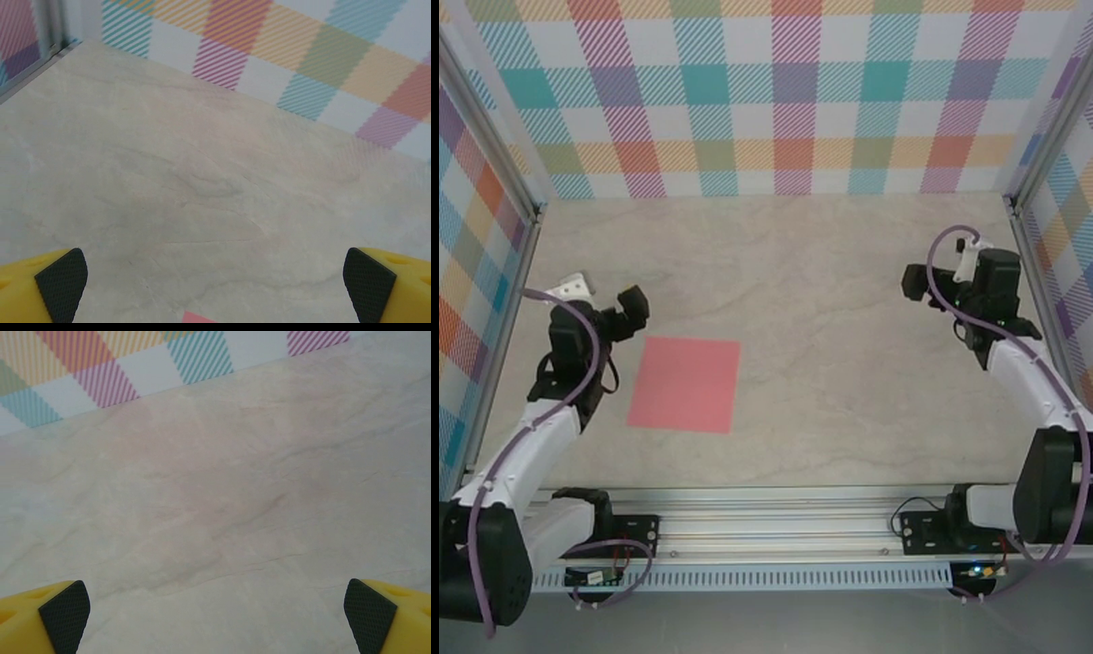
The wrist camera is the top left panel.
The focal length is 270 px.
range to the surface at column 218, row 243: 30 cm.
range the surface at column 216, row 273 to the surface at column 107, row 74: 35 cm.
the surface at column 216, row 273 camera range: 27 cm.
the surface at column 77, row 35 depth estimate: 48 cm.
